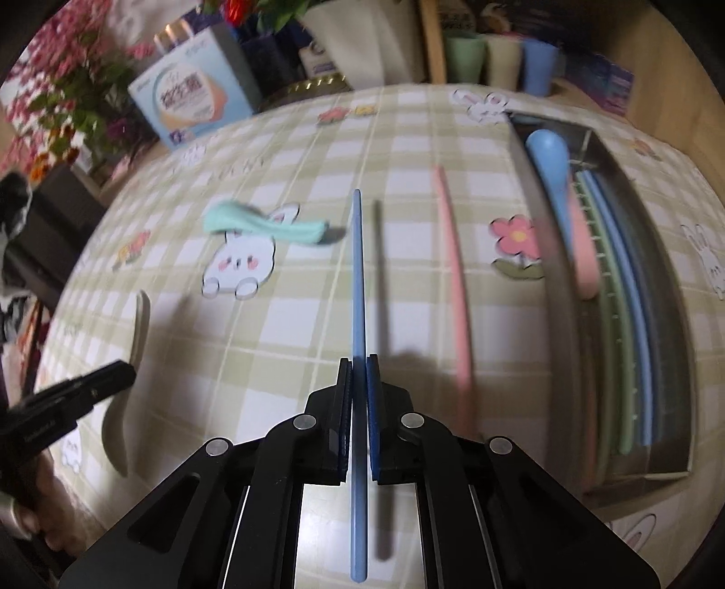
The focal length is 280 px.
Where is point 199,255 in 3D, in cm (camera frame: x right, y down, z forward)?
(-14.5, -4.2, 22.5)

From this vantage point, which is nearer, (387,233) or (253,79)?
(387,233)

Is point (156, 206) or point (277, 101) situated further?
point (277, 101)

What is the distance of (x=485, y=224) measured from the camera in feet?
0.567

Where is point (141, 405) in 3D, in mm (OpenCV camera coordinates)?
(-174, 84, 163)

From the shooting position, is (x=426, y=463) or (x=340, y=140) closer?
(x=426, y=463)

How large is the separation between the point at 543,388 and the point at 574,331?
1.67 inches

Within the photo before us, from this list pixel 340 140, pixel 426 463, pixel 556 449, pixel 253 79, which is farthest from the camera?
pixel 253 79

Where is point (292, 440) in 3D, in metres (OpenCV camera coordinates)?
(-0.018, 0.039, 0.069)

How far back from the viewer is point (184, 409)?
15.5 centimetres

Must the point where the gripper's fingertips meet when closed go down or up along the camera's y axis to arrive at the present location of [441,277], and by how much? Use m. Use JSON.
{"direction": "up", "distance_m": 0.051}

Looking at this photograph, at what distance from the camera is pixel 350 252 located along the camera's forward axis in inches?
7.26

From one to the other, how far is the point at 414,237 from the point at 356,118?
0.210 m

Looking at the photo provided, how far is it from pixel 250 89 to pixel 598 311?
2.132ft

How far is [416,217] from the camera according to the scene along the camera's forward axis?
0.188 m

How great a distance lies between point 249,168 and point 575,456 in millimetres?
361

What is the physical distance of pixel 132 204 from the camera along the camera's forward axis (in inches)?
14.38

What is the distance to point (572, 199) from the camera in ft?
0.478

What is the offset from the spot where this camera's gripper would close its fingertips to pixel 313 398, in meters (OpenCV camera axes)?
(-0.016, -0.003, -0.038)

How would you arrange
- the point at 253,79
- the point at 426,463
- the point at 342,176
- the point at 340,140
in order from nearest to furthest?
the point at 426,463
the point at 342,176
the point at 340,140
the point at 253,79

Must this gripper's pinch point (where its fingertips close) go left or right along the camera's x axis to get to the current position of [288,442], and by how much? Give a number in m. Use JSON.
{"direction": "left", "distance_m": 0.020}

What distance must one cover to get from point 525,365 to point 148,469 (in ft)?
0.858

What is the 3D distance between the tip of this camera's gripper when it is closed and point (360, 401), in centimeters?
2.3

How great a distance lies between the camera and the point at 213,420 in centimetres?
14.7

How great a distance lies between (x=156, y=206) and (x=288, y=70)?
1.464 feet

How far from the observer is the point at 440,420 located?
124 millimetres

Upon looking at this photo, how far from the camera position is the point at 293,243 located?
7.91 inches
